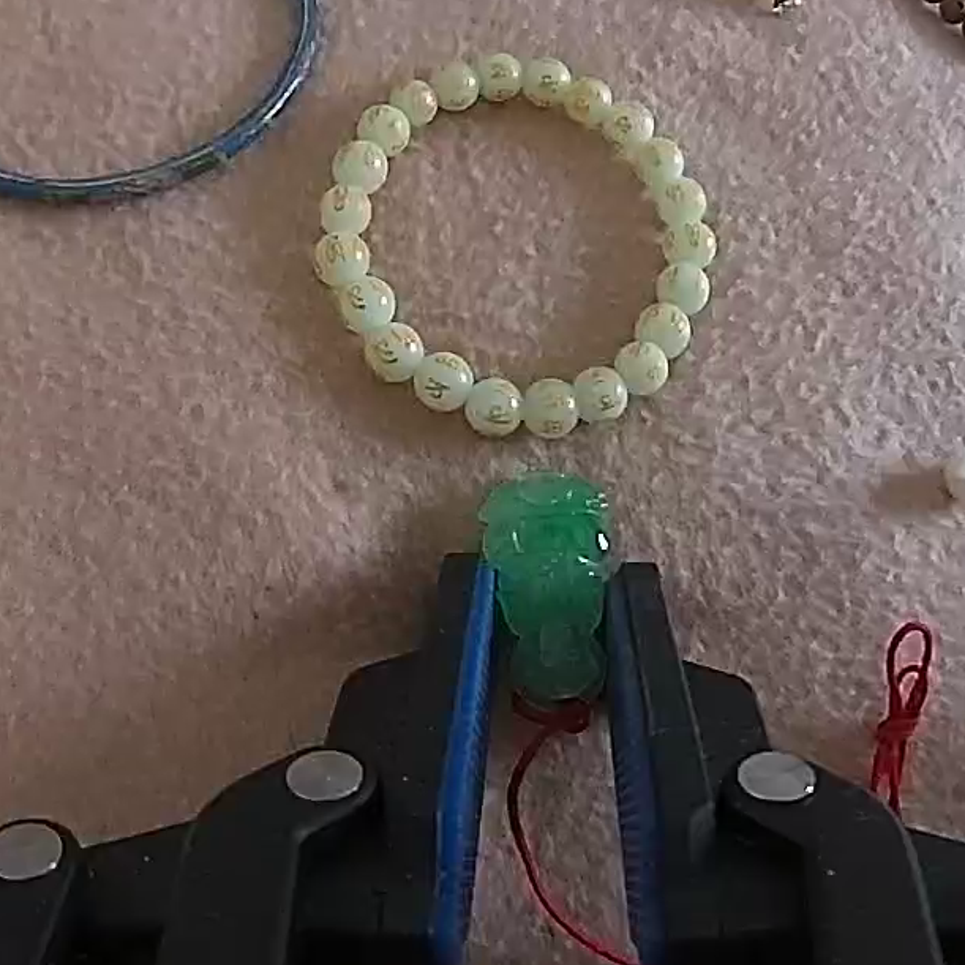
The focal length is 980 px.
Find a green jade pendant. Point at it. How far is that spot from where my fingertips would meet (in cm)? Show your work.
Where the fingertips would meet: at (539, 595), depth ≈ 13.1 cm
Green jade pendant: at (542, 518), depth ≈ 12.0 cm
Ahead = object depth - fingertip depth = 12.0 - 13.1 = -1.1 cm
Right of the fingertips ≈ 0.0 cm
Down from the fingertips ≈ -1.3 cm
Distance = sqrt(ahead^2 + right^2 + down^2) = sqrt((-1.1)^2 + 0.0^2 + (-1.3)^2) = 1.7 cm
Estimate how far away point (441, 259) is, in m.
0.138
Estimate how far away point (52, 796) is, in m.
0.097
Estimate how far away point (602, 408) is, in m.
0.130
